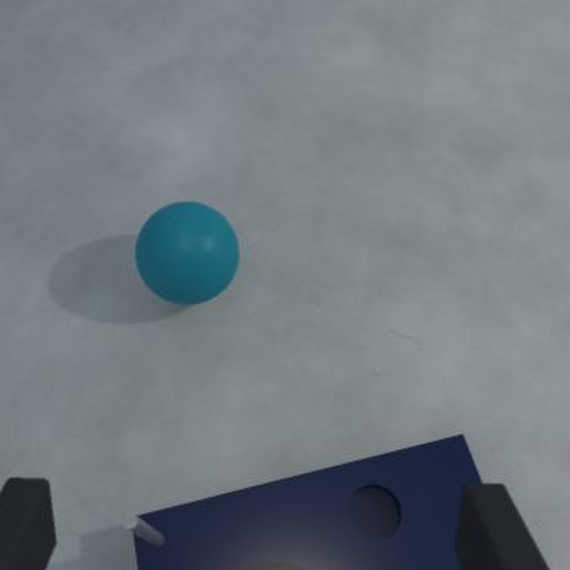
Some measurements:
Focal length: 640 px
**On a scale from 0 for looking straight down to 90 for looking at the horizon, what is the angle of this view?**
28°

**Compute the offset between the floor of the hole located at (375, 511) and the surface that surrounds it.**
7 millimeters

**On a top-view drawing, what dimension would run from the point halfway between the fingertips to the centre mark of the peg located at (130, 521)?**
36 millimeters

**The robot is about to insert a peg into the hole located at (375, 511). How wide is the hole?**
17 millimeters

